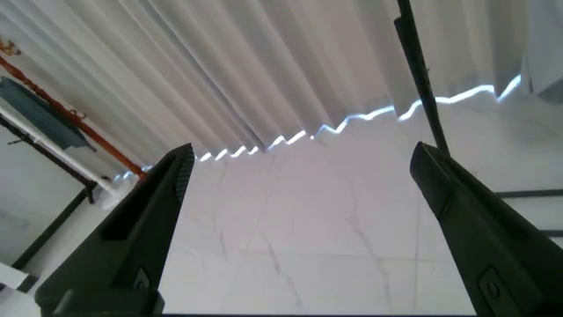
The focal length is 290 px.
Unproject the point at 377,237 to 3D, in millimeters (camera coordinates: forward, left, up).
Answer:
(1127, -389, -306)

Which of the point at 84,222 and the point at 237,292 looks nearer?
the point at 237,292

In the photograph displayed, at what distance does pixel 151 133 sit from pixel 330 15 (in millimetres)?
1657

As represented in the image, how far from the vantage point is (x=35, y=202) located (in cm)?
301.7

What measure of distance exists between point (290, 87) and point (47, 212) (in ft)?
10.235

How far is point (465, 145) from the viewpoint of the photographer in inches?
47.21

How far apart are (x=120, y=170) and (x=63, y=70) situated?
1187mm

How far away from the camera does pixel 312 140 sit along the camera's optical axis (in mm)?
1814

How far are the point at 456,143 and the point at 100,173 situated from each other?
330.5cm

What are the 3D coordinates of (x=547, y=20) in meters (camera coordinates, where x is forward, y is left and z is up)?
(0.583, -0.550, 0.286)

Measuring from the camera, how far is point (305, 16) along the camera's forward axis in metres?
1.334

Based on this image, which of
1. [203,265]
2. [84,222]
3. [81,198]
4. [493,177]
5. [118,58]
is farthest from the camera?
[81,198]

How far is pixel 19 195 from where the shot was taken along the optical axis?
2925 mm

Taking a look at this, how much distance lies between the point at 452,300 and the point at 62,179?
12.564 ft

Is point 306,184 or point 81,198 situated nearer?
point 306,184

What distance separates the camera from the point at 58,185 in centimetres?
318.9

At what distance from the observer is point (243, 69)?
63.44 inches

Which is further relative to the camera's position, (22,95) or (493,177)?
(22,95)

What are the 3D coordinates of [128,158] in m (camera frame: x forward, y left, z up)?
(2.650, 1.401, 0.010)

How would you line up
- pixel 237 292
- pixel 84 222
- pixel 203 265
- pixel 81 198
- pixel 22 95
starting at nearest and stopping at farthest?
pixel 237 292
pixel 203 265
pixel 22 95
pixel 84 222
pixel 81 198

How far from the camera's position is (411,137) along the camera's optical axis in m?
1.391

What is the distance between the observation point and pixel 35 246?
289.6cm

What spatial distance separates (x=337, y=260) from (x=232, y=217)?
2.427ft
